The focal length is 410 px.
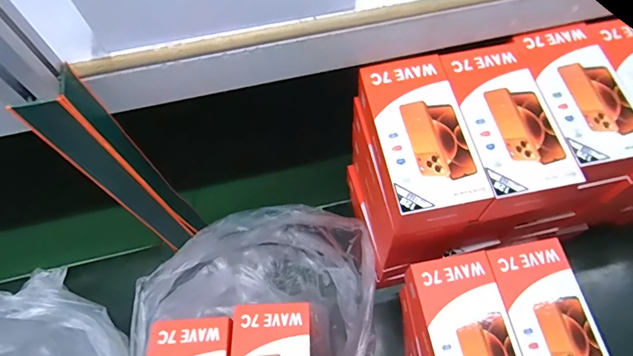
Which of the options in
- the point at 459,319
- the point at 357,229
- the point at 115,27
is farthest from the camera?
the point at 357,229

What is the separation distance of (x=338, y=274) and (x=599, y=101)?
437 millimetres

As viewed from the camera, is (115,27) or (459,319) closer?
(115,27)

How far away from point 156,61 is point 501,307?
435 mm

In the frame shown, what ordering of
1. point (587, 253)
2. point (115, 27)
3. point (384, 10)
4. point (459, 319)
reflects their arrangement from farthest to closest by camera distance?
point (587, 253), point (459, 319), point (384, 10), point (115, 27)

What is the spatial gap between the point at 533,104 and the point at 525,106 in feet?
0.033

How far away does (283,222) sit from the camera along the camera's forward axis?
0.591 meters

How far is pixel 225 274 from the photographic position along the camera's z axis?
63.3 cm

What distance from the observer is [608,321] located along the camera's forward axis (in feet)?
2.129

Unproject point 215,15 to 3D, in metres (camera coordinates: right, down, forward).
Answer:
(-0.087, -0.141, 0.365)

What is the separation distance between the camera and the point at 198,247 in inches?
23.27

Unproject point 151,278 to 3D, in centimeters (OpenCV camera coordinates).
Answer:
(-23.0, 14.3, 57.7)

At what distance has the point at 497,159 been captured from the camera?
394 mm

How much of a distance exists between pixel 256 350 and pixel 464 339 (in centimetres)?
23.5

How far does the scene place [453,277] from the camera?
0.456 m

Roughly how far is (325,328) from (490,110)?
0.383m

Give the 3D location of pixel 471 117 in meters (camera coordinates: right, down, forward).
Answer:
(0.163, -0.063, 0.419)

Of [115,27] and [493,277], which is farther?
[493,277]

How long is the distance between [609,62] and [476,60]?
149 mm

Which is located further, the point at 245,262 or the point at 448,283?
the point at 245,262

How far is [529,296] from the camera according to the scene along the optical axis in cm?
44.4

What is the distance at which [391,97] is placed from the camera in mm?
435

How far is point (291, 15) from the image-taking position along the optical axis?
38.0 cm
